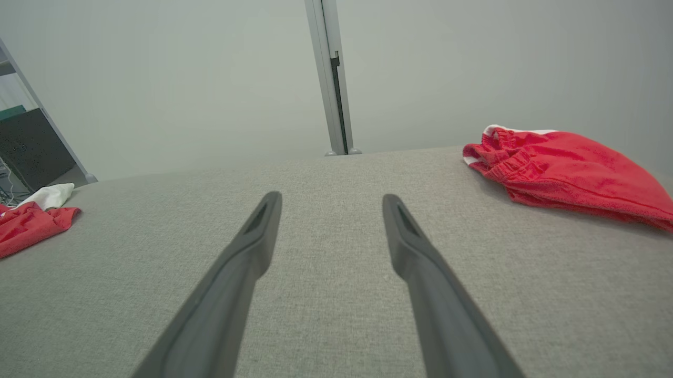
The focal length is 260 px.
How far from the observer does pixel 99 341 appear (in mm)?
201

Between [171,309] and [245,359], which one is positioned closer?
[245,359]

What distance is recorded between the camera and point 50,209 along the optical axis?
44.0 centimetres

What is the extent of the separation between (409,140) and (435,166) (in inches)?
14.25

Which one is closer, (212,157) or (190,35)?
(190,35)

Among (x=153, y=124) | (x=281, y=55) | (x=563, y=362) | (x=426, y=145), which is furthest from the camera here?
(x=153, y=124)

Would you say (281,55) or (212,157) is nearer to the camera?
(281,55)

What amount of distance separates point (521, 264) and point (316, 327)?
16.6 centimetres

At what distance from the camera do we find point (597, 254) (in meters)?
0.193

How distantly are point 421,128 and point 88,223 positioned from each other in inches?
27.29

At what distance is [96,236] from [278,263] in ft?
0.908

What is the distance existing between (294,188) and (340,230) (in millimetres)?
116

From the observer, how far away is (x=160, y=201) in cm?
38.5

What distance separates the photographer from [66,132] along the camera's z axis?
86.1 cm

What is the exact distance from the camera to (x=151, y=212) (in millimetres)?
358

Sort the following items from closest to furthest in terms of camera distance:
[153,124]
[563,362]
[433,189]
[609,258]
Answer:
[563,362] → [609,258] → [433,189] → [153,124]

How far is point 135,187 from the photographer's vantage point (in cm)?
46.6

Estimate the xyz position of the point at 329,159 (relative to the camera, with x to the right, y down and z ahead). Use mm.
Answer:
(-7, -45, 430)

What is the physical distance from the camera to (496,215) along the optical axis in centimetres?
24.7

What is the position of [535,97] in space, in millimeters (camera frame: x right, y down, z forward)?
(470, -209, 583)

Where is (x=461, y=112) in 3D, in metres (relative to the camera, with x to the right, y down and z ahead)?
(0.315, -0.185, 0.630)

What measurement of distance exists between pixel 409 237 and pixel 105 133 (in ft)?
3.621

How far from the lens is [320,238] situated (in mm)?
255
